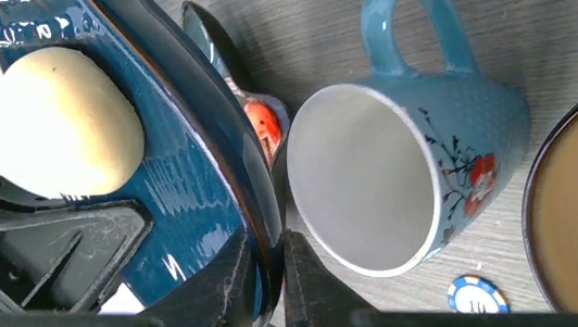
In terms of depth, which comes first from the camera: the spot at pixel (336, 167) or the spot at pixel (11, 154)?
the spot at pixel (11, 154)
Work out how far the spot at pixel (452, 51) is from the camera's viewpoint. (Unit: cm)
21.9 centimeters
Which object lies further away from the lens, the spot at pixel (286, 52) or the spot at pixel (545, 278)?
the spot at pixel (286, 52)
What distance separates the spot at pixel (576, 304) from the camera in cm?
17.8 centimeters
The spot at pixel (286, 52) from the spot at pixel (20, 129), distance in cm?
23.3 centimeters
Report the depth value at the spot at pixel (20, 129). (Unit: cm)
15.9 centimeters
